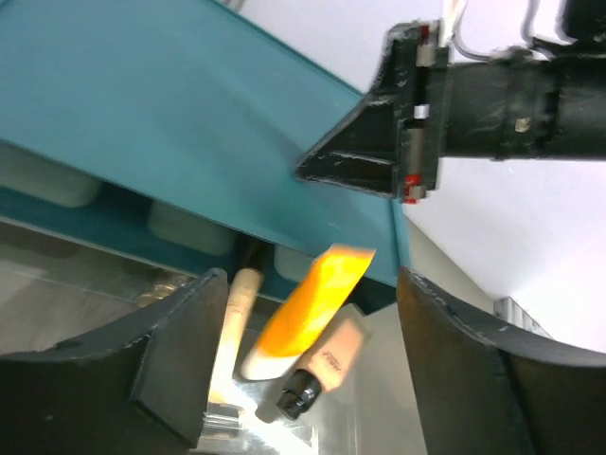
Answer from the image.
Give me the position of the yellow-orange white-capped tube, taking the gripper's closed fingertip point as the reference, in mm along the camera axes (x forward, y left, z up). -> 83, 10, -44
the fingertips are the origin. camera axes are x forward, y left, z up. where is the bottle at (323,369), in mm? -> 115, -10, -82
